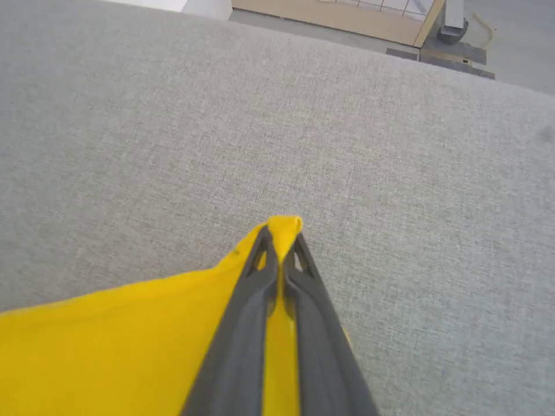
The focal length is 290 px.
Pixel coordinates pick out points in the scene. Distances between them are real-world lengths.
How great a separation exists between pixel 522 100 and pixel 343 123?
13.4 cm

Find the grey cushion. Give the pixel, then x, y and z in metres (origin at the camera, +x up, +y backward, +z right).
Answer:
(129, 115), at (0.058, -0.176, -0.093)

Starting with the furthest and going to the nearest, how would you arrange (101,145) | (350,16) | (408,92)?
1. (350,16)
2. (408,92)
3. (101,145)

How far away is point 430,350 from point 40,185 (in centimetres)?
22.5

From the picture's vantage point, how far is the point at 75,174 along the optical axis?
16.0cm

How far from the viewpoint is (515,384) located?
129 millimetres

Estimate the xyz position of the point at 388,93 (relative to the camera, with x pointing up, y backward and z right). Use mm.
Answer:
(76, -191, 74)

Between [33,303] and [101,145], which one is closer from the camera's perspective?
[33,303]

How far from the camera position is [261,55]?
0.663ft

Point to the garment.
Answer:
(73, 352)

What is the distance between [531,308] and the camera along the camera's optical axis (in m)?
0.14

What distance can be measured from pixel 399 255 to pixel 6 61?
0.984ft

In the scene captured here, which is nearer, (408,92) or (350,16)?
(408,92)

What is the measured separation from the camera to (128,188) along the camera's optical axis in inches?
6.21

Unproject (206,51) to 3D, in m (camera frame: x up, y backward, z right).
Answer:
(0.113, -0.202, -0.051)

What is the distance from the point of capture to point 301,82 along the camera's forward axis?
0.19 metres

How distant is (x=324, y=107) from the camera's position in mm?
183

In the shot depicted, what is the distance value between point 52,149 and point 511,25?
3.222 ft

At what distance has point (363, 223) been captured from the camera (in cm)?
15.4
